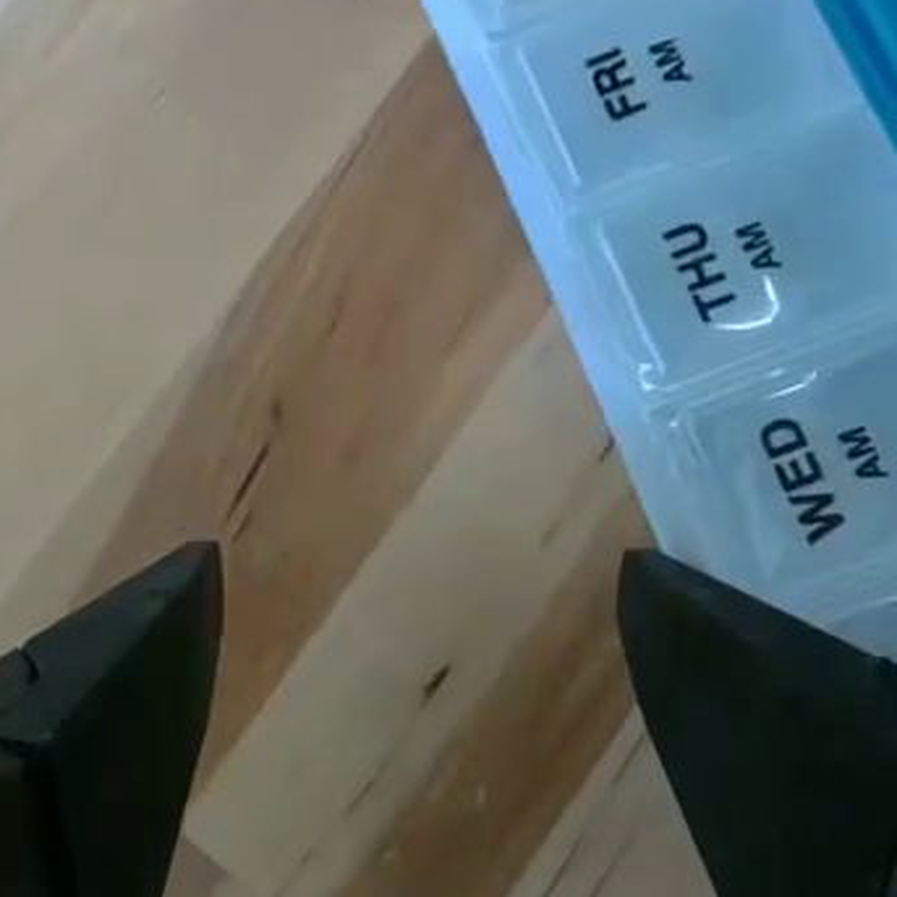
Determine the lateral and vertical displacement of the end effector required to align it with the organizer near (861, 236) in the gripper's frame. Use mm. A rough figure will do. Tell me briefly. Approximately 53mm to the right and 44mm up.
Distance the end effector must still advance to draw level with the organizer near (861, 236)? Use mm. A rough figure will do. Tell me briefly. The organizer near (861, 236): 13mm.
